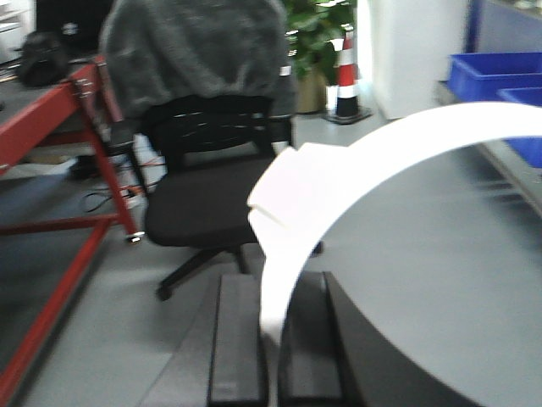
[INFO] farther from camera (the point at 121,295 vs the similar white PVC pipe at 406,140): the point at 121,295
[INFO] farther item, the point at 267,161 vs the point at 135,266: the point at 135,266
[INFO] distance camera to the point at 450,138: 0.1 meters
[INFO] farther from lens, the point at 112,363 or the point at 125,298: the point at 125,298
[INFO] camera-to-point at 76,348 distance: 1.5 meters
